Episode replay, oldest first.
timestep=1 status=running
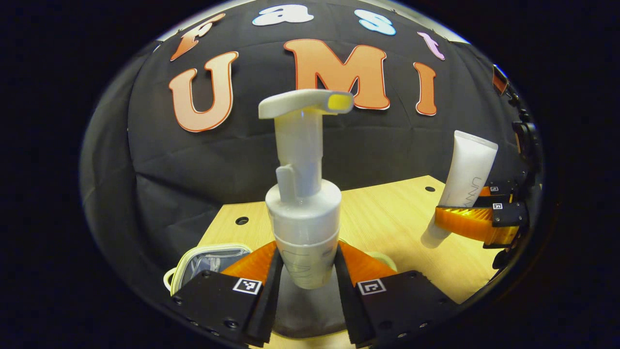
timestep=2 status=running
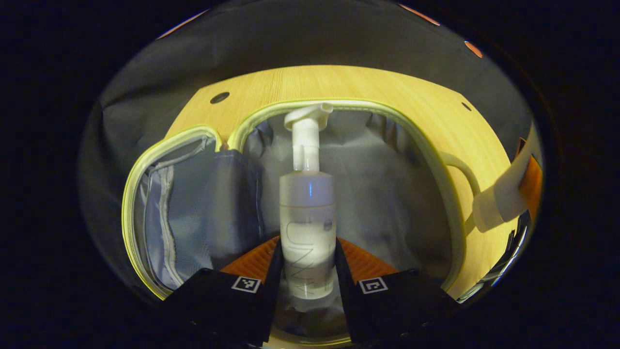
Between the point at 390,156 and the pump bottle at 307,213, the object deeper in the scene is the point at 390,156.
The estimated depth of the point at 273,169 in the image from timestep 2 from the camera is 22 cm.
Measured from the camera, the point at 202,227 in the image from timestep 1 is 65 cm away.
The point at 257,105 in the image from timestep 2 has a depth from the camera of 30 cm.
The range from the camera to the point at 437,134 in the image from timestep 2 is 25 cm.
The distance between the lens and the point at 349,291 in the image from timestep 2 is 6 cm.
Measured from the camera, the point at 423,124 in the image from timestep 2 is 26 cm away.
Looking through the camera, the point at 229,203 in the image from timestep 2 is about 13 cm away.
